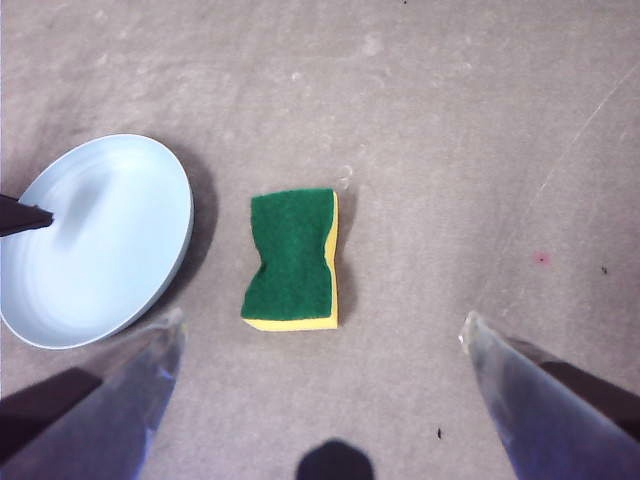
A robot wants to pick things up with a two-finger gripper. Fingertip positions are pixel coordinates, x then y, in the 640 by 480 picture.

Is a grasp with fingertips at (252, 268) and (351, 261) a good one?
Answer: Yes

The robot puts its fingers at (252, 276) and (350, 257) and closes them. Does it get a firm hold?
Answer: Yes

